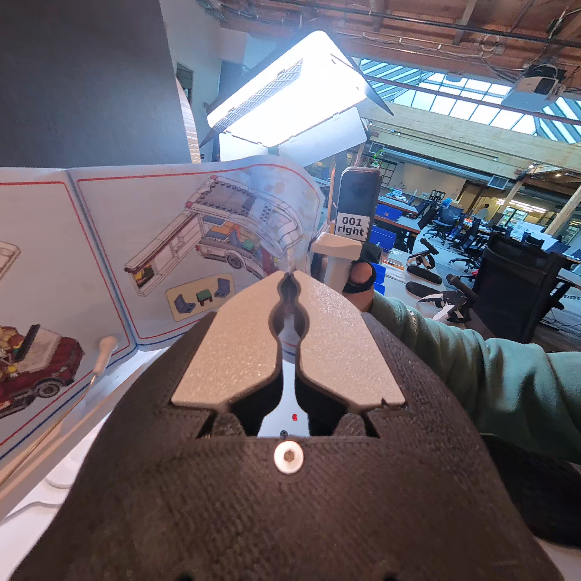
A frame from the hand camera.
* **spatial distance the thin page at (276, 201) to the white table at (37, 519) (centimeters):** 33.1
* **spatial distance the dark backdrop at (78, 78) to point (320, 89) (centimeters):** 42.4
* **spatial distance the green sleeve at (471, 361) to the pale handle at (103, 349) (centimeters):** 43.6
* **spatial distance the lego instruction booklet at (157, 251) to point (74, 154) (centimeters):** 6.8
* **spatial distance point (574, 50) to point (437, 51) (centimeters):** 169.0
* **spatial distance point (568, 67) to point (238, 33) (centimeters):** 533.3
